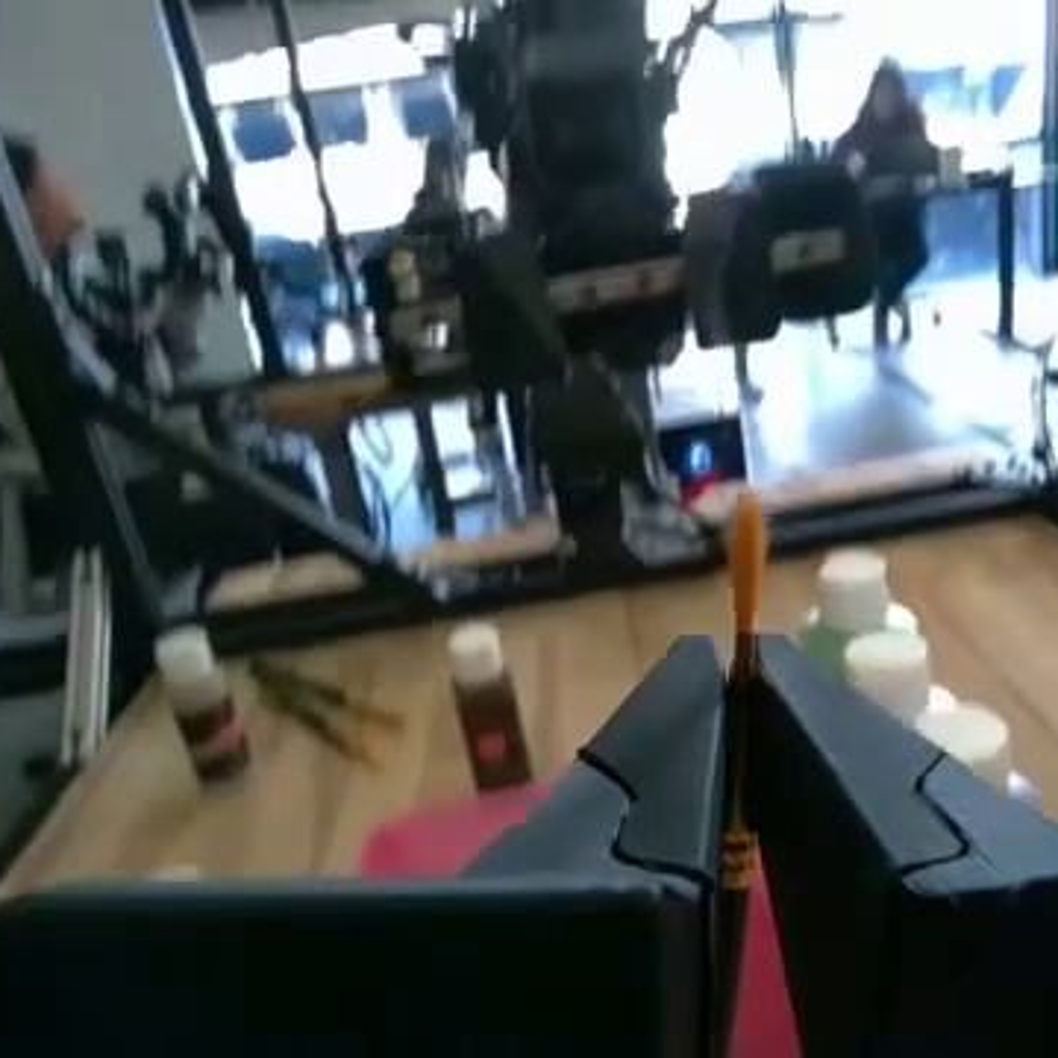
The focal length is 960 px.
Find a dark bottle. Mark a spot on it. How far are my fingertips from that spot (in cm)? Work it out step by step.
Where the fingertips would meet: pixel (754, 685), depth ≈ 10.9 cm
Dark bottle: pixel (207, 715), depth ≈ 55.8 cm
Forward = object depth − fingertip depth = 55.8 − 10.9 = 44.9 cm
Right of the fingertips ≈ -27.6 cm
Down from the fingertips ≈ 9.5 cm
Distance = √(forward² + right² + down²) = √(44.9² + (-27.6)² + 9.5²) = 53.6 cm
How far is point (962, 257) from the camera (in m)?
4.347
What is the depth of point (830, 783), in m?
0.071
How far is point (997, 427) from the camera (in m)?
3.441
